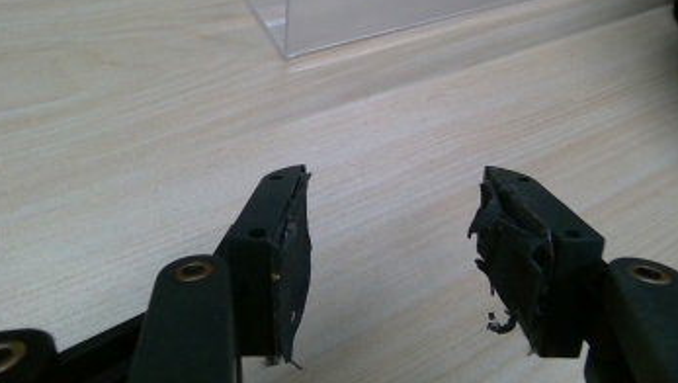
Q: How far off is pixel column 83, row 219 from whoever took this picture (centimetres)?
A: 14 centimetres
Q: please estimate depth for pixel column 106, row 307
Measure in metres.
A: 0.13 metres
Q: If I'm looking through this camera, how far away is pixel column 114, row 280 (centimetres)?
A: 13 centimetres
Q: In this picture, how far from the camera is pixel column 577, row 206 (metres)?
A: 0.17 metres
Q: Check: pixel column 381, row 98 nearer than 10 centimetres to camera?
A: Nope
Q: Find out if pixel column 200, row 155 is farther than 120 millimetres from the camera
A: Yep
